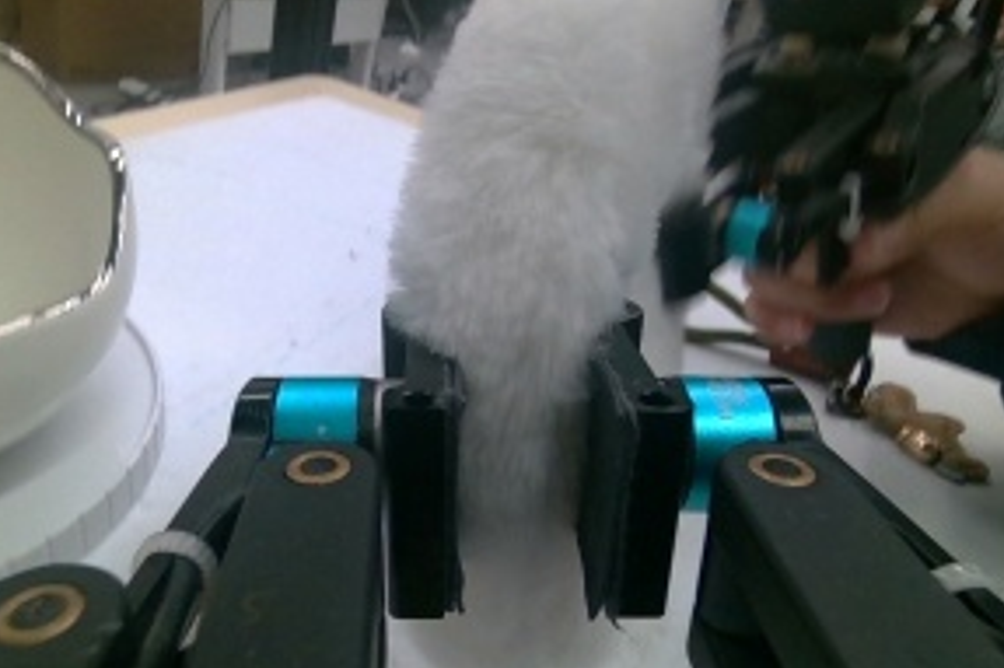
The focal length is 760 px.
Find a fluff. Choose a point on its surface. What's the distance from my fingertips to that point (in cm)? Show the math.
Where the fingertips would meet: pixel (502, 396), depth: about 11.4 cm
Fluff: pixel (564, 134), depth: about 10.3 cm
Forward = object depth - fingertip depth = 10.3 - 11.4 = -1.1 cm
Right of the fingertips: about 0.8 cm
Down from the fingertips: about -3.6 cm
Straight-line distance = sqrt(forward^2 + right^2 + down^2) = sqrt((-1.1)^2 + 0.8^2 + (-3.6)^2) = 3.8 cm
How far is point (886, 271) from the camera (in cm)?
26.2
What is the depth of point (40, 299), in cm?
23.0
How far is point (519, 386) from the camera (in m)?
0.097
